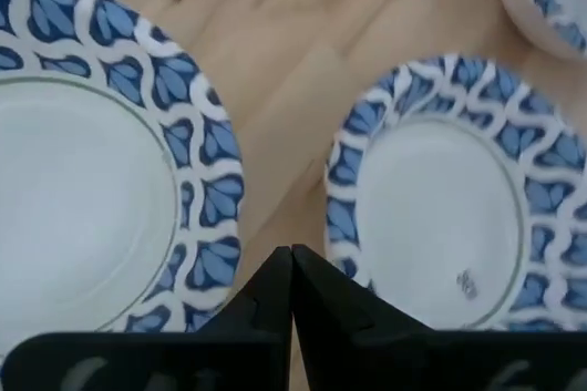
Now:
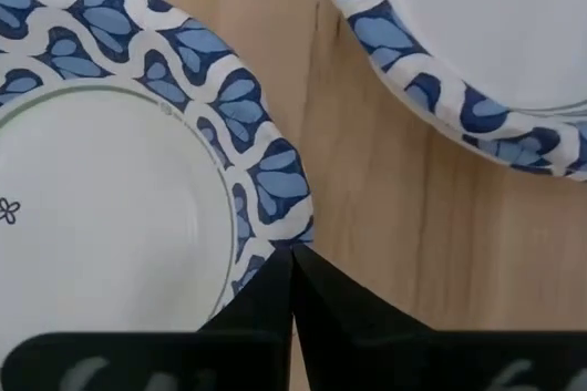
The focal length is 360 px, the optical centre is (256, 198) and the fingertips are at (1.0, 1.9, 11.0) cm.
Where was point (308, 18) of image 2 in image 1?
[302, 163]
